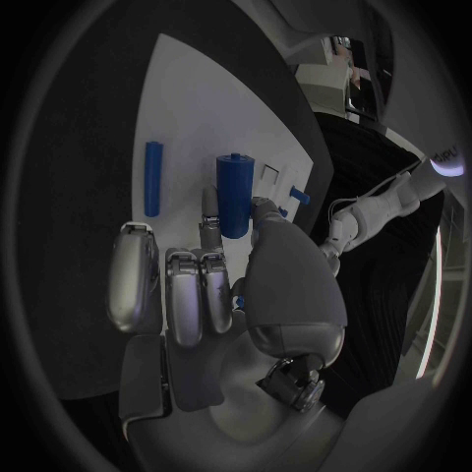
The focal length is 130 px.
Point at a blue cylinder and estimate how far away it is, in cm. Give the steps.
Pixel: (152, 166)
Edge pixels: (150, 216), (154, 142)
Size in the image = sqrt((154 - 150)**2 + (216 - 142)**2) = 74 px
Actual size ~ 5.2 cm
Depth = focal length * actual size / size in the image = 130 * 5.2 / 74 = 9.1 cm
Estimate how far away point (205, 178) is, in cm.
13.9
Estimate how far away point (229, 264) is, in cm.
21.9
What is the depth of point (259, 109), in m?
0.136
